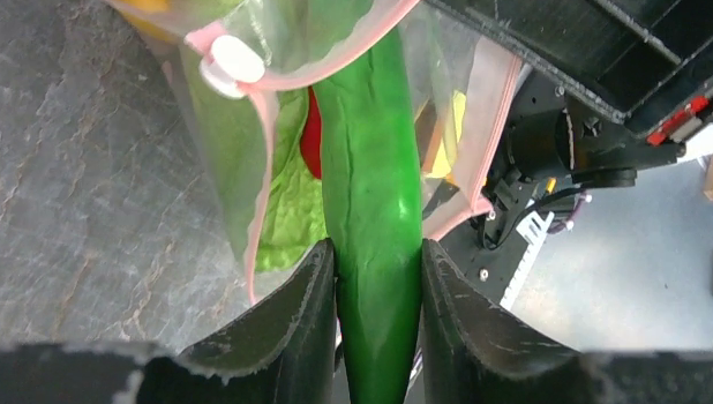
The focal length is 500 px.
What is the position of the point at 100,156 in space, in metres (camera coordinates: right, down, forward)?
(-0.152, -0.027, 0.306)

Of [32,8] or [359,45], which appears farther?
[32,8]

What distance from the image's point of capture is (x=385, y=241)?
129 mm

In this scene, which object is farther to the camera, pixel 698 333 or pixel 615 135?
pixel 698 333

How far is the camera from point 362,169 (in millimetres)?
135

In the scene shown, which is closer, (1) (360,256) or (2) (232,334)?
(2) (232,334)

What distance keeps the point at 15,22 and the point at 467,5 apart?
277 mm

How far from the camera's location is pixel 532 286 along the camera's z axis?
0.489 meters

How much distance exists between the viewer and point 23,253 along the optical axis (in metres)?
0.284

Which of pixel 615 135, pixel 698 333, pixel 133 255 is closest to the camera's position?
pixel 133 255

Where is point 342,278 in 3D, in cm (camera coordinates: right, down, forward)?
(-0.3, 2.0, 13.0)

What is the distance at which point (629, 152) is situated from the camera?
361 millimetres

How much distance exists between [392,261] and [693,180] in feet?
2.353

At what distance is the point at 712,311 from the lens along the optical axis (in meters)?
0.675

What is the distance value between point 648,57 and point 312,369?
0.444 ft

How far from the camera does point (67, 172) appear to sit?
0.297 meters

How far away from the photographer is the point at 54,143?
0.294 meters

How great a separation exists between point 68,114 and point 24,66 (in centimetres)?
3.3

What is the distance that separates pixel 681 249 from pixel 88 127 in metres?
0.692

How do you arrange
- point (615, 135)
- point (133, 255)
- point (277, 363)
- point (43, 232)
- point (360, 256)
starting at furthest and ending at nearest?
1. point (615, 135)
2. point (133, 255)
3. point (43, 232)
4. point (360, 256)
5. point (277, 363)

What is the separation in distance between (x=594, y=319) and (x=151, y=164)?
18.59 inches

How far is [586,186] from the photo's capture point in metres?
0.404

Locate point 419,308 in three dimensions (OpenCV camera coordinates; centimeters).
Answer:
(1.6, 2.7, 12.9)
